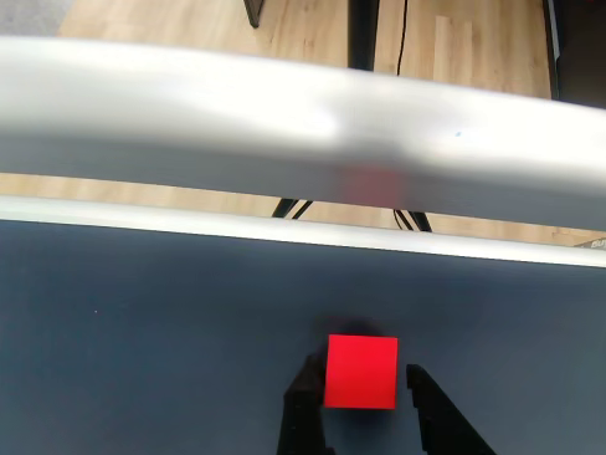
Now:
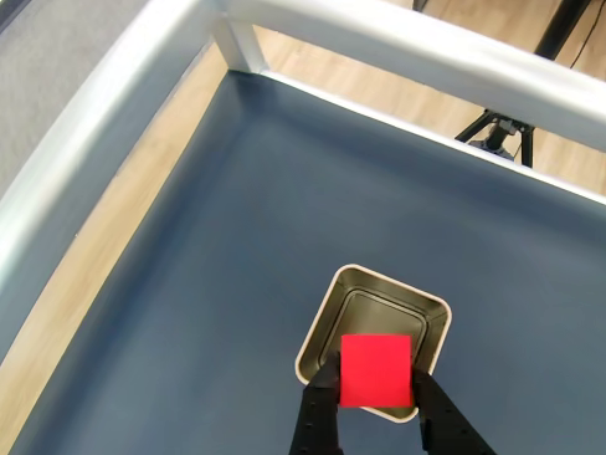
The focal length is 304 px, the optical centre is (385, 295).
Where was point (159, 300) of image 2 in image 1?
out of view
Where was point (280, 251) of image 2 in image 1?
out of view
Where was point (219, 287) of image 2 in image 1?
out of view
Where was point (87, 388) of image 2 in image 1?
out of view
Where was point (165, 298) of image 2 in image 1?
out of view
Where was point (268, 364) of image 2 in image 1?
out of view
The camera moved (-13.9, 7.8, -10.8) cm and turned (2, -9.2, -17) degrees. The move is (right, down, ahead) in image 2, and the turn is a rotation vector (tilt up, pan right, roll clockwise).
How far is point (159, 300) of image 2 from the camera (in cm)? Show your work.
Same point in image 1: out of view, so can't triangulate
Estimated depth ≈ 22.4 cm
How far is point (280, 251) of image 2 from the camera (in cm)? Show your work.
Same point in image 1: out of view, so can't triangulate
Estimated depth ≈ 23.7 cm
